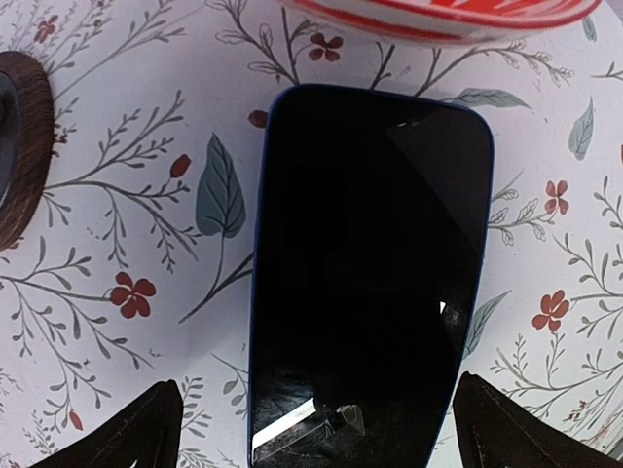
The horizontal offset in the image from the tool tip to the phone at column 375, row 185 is 0.7 inches to the right.
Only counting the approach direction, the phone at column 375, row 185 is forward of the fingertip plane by 1.2 inches.
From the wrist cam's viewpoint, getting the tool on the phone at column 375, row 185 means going up.
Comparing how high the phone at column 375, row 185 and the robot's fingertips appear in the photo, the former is higher.
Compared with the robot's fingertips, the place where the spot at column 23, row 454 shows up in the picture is lower.
